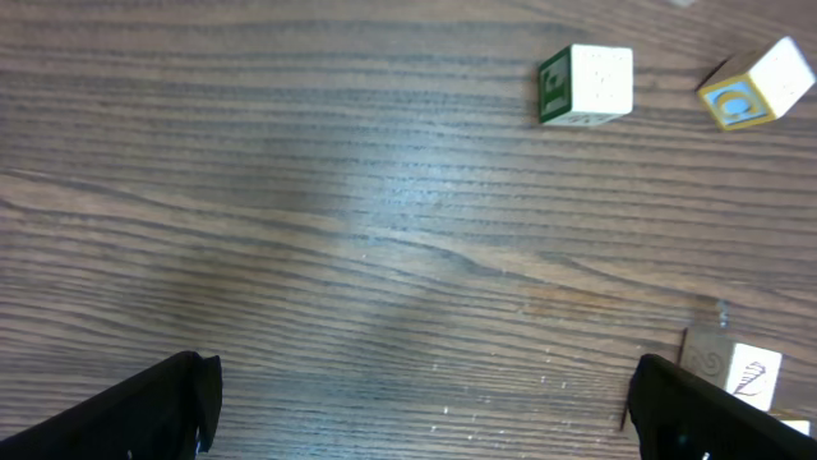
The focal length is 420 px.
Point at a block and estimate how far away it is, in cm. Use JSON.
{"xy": [585, 76], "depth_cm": 18.3}
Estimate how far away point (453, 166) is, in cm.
20.3
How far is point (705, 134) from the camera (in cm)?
23.3
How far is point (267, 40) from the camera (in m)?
0.18
